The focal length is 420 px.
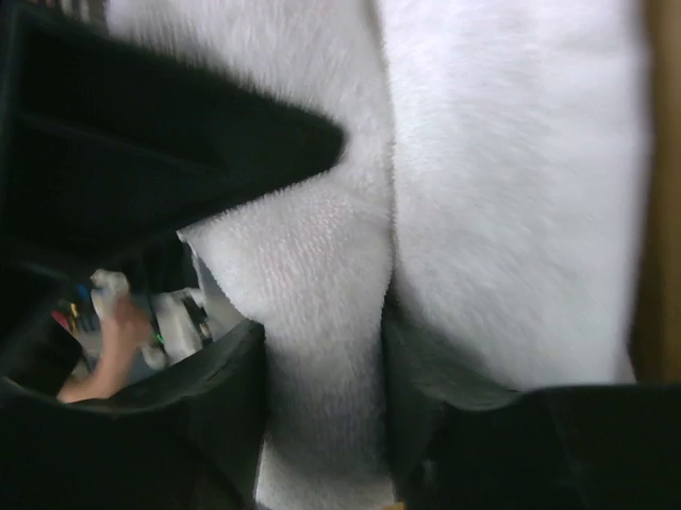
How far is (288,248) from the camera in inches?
4.88

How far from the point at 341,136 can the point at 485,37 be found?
4.9 cm

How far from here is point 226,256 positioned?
0.128 metres

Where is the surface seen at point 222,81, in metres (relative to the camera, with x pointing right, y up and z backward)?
(-0.033, 0.048, -0.114)

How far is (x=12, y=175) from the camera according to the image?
0.336 ft

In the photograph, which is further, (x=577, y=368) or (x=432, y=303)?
(x=432, y=303)

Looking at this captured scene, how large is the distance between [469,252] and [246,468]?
8.2cm

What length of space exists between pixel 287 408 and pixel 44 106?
10.1cm

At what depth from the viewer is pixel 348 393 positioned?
0.399ft

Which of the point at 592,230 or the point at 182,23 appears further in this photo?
the point at 182,23

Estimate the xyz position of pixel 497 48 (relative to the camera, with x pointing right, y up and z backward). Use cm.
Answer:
(3.5, 4.7, -9.3)

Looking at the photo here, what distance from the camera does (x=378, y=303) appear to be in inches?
4.94

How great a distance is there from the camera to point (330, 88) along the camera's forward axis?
124 mm

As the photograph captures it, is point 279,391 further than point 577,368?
Yes

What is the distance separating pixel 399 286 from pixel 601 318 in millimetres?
53

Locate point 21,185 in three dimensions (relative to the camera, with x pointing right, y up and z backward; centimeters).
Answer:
(-8.2, 1.9, -10.6)

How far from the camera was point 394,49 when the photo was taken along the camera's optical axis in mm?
118

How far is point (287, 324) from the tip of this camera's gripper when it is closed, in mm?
30

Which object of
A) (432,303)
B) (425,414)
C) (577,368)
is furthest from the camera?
(432,303)

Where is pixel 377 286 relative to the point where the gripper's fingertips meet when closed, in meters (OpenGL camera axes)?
(0.015, 0.011, 0.024)

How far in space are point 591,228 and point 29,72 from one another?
0.131 metres

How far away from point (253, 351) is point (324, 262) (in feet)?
0.103

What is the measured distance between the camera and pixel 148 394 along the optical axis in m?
0.072

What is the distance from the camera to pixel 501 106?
95 mm

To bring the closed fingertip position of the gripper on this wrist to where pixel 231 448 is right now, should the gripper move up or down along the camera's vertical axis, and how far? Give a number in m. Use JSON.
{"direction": "down", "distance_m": 0.024}

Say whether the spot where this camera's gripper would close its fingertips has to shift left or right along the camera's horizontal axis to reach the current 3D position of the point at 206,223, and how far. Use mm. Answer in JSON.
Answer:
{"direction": "left", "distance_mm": 37}

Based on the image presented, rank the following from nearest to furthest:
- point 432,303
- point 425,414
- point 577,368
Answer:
1. point 425,414
2. point 577,368
3. point 432,303
